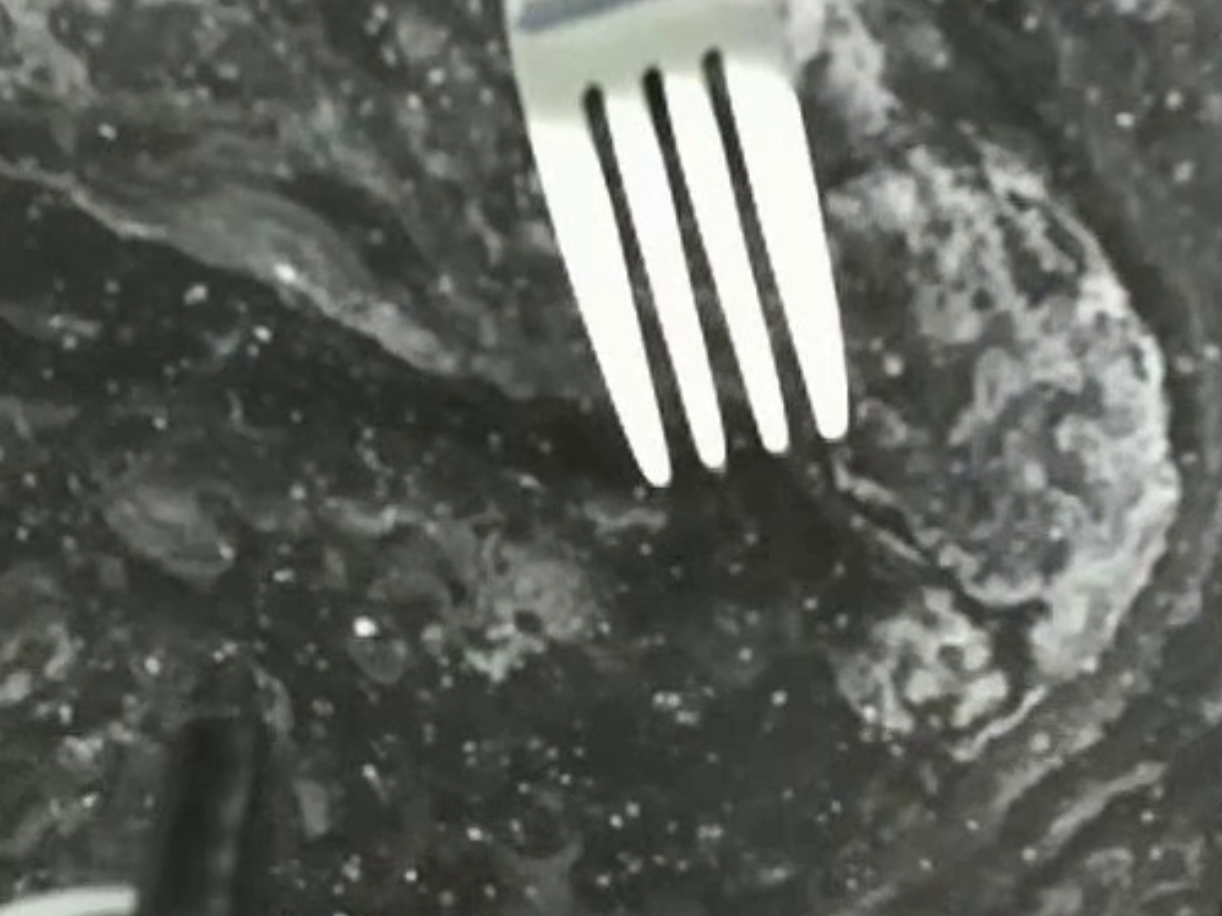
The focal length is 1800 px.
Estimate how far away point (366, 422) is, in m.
0.201
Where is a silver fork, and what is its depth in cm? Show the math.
Position in the image: (640, 8)
Edge pixels: (528, 122), (787, 59)
Size in pixels = √((787 − 528)² + (122 − 59)²) = 267 px
Actual size ≈ 2.7 cm
Depth = focal length × actual size ÷ size in pixels = 1800 × 2.7 ÷ 267 = 18.2 cm
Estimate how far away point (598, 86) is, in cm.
18.4
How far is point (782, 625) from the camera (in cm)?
20.3
